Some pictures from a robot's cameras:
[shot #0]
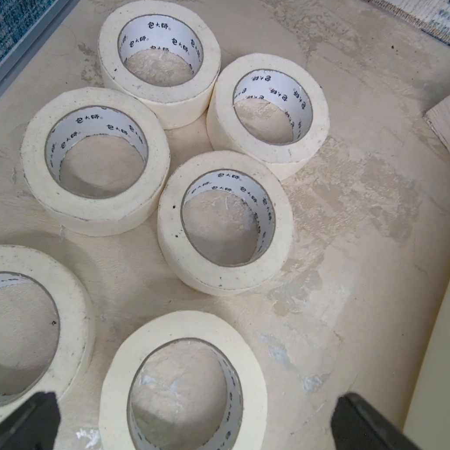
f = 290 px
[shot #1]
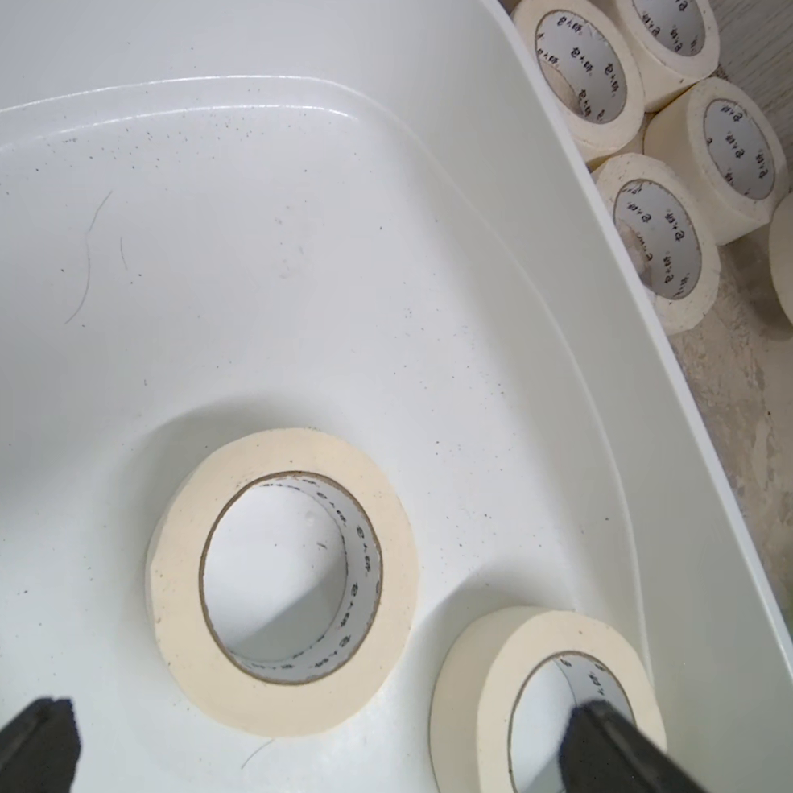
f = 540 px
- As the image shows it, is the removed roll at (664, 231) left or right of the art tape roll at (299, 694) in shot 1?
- right
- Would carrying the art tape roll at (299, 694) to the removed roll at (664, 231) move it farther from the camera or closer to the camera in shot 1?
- farther
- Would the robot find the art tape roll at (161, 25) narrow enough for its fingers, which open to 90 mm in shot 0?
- no
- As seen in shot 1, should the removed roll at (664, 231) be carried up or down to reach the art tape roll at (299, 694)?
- down
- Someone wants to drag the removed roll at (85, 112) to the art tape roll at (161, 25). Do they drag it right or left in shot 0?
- right
